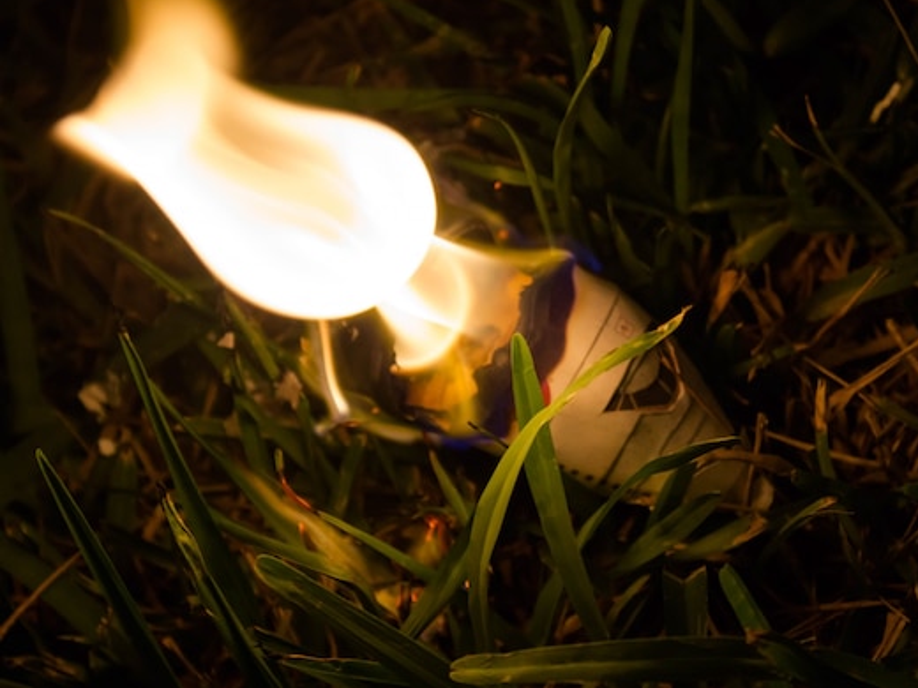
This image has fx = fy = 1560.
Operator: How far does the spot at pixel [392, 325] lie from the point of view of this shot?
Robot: It's about 46 cm away.
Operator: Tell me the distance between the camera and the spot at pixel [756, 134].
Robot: That's 55 cm.
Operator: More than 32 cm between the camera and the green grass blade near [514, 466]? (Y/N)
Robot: Y
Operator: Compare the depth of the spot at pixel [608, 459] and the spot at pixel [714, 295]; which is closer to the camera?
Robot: Going with the spot at pixel [608, 459].
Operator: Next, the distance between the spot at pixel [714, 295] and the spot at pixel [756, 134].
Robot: I'd say 6 cm.
